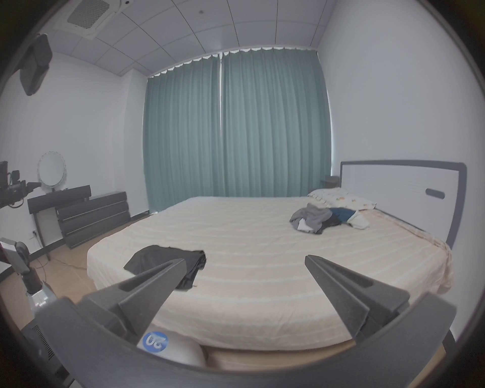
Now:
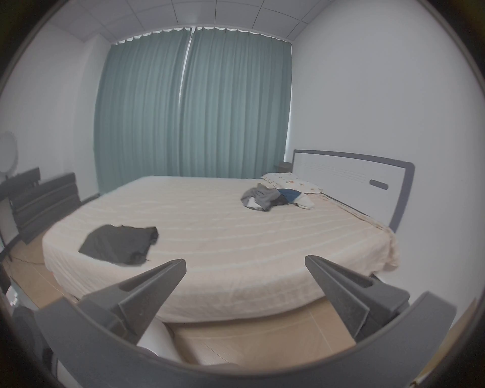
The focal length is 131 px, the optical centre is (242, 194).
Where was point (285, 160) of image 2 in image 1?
[332, 174]
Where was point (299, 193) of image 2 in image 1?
[353, 212]
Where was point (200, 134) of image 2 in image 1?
[243, 154]
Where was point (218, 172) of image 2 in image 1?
[264, 190]
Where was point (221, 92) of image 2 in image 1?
[259, 111]
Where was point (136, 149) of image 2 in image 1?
[184, 171]
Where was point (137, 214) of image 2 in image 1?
[185, 234]
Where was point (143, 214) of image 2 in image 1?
[191, 235]
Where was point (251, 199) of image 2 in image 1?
[302, 221]
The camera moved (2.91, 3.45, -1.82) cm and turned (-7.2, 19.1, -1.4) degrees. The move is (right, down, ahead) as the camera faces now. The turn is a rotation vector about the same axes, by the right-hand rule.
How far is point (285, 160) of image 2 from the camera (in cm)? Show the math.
In image 1: (332, 174)
Lens distortion: too large to triangulate
Depth by eye ≈ 210.8 cm
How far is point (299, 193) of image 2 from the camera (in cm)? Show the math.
In image 1: (353, 212)
Lens distortion: too large to triangulate
Depth by eye ≈ 90.1 cm
